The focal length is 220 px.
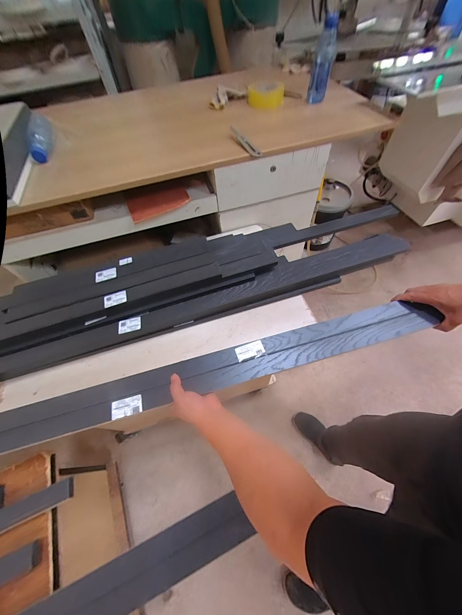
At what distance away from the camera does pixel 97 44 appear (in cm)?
142.5

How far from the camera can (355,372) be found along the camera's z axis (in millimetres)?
1144

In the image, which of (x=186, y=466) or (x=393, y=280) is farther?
(x=393, y=280)

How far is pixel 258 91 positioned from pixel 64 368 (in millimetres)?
1123

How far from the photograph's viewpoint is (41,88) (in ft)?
4.981

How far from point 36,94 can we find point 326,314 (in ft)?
7.985

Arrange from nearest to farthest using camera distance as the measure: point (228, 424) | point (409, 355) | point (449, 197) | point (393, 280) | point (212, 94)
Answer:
point (228, 424) < point (212, 94) < point (449, 197) < point (409, 355) < point (393, 280)

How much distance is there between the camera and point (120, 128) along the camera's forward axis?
809mm

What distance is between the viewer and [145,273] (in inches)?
26.62

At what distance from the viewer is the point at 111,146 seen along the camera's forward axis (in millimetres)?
748

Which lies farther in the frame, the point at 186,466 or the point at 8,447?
the point at 186,466

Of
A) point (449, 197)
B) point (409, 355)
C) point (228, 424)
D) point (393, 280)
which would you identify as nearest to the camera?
point (228, 424)

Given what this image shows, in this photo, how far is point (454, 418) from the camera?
1.485 feet

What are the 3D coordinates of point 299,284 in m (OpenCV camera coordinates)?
(0.203, -0.070, 0.669)

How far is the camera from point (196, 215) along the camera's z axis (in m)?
0.777

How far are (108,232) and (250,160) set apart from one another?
50.0 centimetres

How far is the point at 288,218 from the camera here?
880 millimetres

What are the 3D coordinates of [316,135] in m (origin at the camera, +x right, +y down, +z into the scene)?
(0.262, -0.529, 0.691)

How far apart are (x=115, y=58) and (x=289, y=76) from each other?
67.98 inches

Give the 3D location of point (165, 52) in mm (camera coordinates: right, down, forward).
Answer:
(-437, -1707, 1502)

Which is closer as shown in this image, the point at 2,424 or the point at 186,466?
the point at 2,424

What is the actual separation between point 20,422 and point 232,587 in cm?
90.2

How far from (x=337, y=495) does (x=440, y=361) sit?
79.4 centimetres
